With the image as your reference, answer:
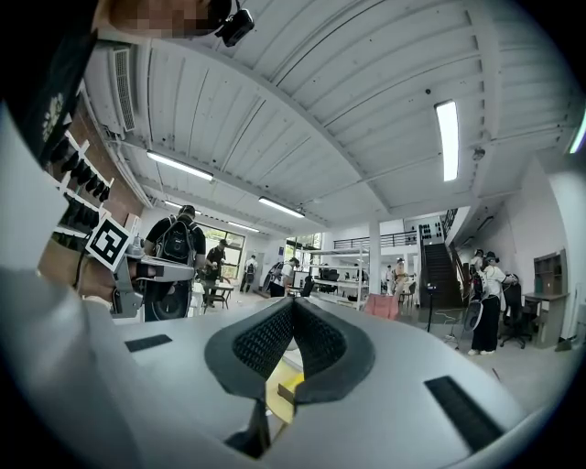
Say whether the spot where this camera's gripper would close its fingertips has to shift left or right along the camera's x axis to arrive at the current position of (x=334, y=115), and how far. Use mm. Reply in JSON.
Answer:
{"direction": "right", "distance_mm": 470}

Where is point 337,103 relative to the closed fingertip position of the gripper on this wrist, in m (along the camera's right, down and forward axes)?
(0.470, -1.411, 1.050)

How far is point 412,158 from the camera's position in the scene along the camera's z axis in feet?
5.125

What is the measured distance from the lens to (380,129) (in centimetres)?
132.0

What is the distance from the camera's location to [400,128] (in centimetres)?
121.0

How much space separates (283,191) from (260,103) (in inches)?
78.24

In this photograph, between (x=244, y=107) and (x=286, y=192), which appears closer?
(x=244, y=107)

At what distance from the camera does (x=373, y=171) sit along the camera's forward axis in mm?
2055

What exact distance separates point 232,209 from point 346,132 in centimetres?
410.3

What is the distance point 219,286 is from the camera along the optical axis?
271.1 cm

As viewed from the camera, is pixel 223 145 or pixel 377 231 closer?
pixel 223 145

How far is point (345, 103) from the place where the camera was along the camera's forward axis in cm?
113.5

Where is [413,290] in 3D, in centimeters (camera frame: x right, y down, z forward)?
(374.1, 191.5, 337.2)

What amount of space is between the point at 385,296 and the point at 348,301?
0.809 meters

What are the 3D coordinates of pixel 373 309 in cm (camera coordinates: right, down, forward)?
(166.3, 167.4, 247.6)

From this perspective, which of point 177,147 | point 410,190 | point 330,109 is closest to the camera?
point 330,109

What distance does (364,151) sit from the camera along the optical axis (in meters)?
1.704

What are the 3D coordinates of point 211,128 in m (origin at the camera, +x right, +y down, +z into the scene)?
(-1.187, -1.461, 1.567)

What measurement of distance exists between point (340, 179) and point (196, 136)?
254.7 centimetres

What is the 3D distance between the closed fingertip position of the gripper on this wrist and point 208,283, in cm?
346.9

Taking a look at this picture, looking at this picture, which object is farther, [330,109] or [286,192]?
[286,192]

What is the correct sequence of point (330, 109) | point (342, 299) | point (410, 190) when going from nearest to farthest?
1. point (330, 109)
2. point (410, 190)
3. point (342, 299)

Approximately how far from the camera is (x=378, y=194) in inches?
97.23

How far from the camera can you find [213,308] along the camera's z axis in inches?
115.81

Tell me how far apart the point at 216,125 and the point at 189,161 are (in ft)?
3.702

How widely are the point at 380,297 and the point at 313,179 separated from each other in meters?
2.847

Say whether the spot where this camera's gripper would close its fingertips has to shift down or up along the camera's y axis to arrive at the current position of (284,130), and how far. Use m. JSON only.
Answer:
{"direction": "up", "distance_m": 1.357}
